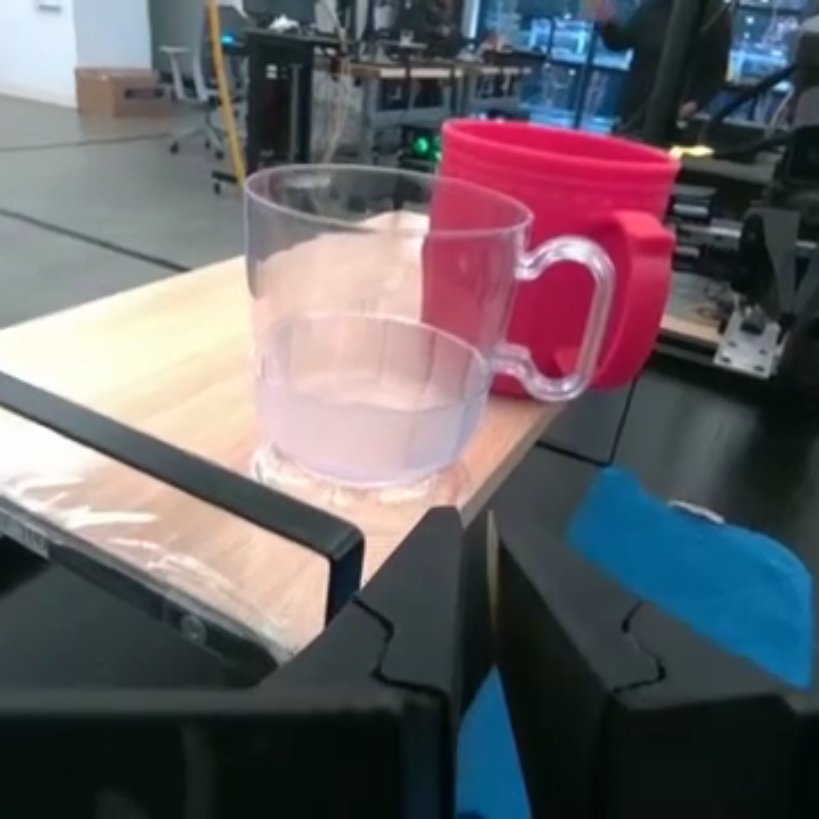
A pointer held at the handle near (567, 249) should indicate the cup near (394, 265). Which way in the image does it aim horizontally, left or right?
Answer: Left.
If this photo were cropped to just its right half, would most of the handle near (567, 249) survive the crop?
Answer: Yes.
